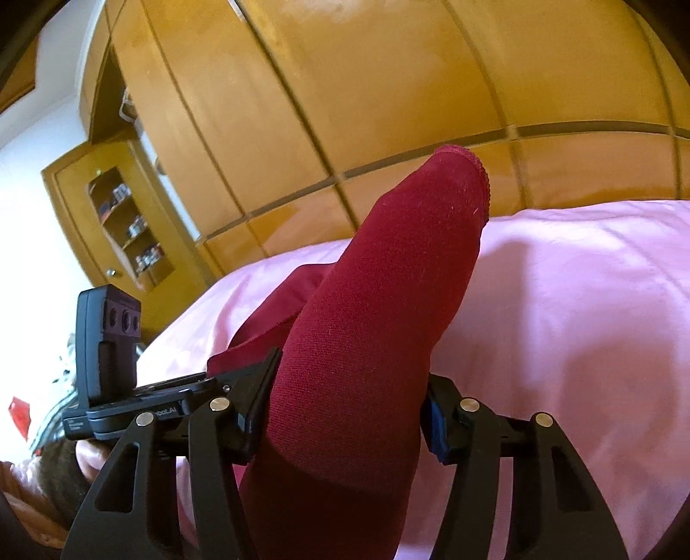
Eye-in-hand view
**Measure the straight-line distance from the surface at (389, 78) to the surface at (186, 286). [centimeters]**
I get 227.1 centimeters.

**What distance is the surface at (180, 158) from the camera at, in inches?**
The surface at (180, 158) sits about 29.7 inches away.

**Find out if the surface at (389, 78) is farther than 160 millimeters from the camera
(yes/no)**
Yes

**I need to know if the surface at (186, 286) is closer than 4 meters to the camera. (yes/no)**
Yes

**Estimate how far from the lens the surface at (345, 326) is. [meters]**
The camera is 0.093 meters from the surface at (345, 326).

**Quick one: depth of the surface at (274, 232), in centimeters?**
Depth: 78.9 centimeters.

